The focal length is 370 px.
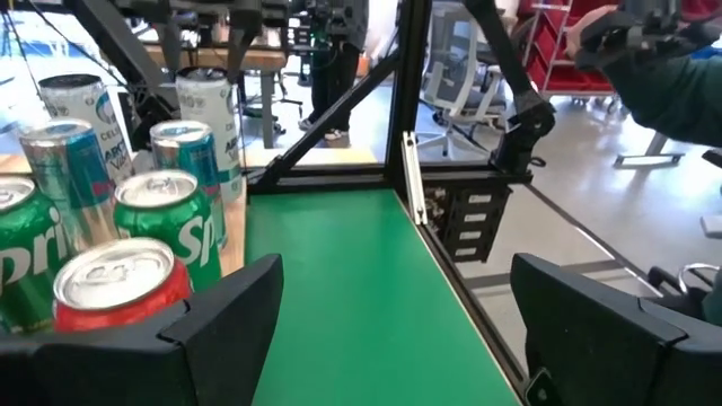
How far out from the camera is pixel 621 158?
3.128 metres

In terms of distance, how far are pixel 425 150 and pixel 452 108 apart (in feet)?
1.396

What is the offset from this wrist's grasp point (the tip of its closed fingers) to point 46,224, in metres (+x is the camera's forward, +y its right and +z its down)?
(0.136, -0.226, -0.007)

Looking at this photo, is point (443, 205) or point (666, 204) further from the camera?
point (666, 204)

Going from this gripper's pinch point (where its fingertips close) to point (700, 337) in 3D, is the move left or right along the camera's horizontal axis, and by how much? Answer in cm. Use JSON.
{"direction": "right", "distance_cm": 4.5}

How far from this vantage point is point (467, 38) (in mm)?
2468

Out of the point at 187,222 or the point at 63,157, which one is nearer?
the point at 187,222

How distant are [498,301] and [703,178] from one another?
274.8 centimetres

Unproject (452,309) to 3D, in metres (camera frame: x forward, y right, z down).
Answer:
(0.424, 0.103, 0.119)

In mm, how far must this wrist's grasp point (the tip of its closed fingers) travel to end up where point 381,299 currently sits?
336

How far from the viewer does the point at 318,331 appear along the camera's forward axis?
38.5cm

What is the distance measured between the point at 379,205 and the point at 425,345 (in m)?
0.279

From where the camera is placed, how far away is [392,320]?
40.6cm

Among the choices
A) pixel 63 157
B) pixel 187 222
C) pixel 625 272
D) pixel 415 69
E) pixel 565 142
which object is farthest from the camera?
pixel 565 142

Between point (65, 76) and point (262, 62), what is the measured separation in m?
1.359

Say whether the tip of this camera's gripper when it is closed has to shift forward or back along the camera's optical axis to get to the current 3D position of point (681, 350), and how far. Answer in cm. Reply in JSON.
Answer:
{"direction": "back", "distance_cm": 5.4}

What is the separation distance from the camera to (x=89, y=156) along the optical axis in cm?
32.2

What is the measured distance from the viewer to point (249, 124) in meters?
2.622

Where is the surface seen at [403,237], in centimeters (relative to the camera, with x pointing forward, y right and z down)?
(54.3, 5.8, 4.5)

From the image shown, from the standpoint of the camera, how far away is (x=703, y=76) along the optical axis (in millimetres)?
511

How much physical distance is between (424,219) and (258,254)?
9.88 inches

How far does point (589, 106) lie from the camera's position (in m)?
4.891

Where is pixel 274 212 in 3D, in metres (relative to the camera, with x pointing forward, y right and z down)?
(0.561, -0.137, 0.009)

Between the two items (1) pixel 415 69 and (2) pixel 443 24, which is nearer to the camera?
(1) pixel 415 69

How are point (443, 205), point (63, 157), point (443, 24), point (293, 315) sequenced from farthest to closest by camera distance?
1. point (443, 24)
2. point (443, 205)
3. point (293, 315)
4. point (63, 157)

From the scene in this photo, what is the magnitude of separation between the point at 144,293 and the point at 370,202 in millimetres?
466

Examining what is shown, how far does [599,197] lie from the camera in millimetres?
2536
